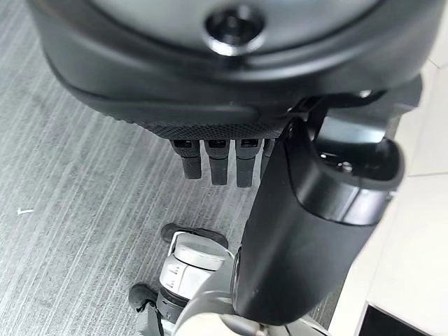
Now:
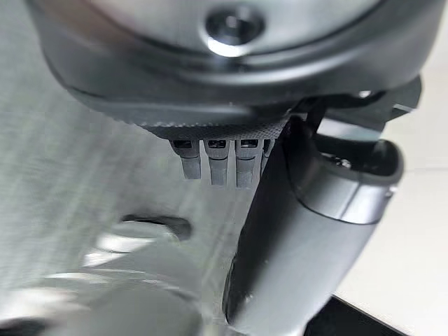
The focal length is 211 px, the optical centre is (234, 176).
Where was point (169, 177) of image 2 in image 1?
[207, 186]
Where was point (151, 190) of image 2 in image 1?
[190, 199]
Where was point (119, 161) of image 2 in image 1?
[160, 171]
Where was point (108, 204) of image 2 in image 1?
[152, 212]
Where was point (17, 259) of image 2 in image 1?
[72, 264]
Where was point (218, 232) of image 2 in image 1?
hidden
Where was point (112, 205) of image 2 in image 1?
[155, 213]
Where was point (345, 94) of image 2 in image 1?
on the gripper
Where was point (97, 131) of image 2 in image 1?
[141, 144]
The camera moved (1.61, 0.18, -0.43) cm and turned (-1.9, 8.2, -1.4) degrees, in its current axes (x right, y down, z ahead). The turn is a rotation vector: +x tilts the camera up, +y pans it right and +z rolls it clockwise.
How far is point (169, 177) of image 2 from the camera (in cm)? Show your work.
Same point in image 1: (207, 186)
Lens distortion: small
Corrected for the turn = (207, 186) rotated by (1.9, -8.2, 1.4) degrees = (175, 178)
Shift in x = 175 - 169 = 6 px, too small to triangulate
Depth by eye: about 55.3 cm
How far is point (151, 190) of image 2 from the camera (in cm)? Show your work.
Same point in image 1: (190, 199)
Lens distortion: small
Corrected for the turn = (190, 199) rotated by (1.9, -8.2, 1.4) degrees = (157, 191)
Shift in x = 157 - 151 = 6 px, too small to triangulate
Depth by eye: about 53.8 cm
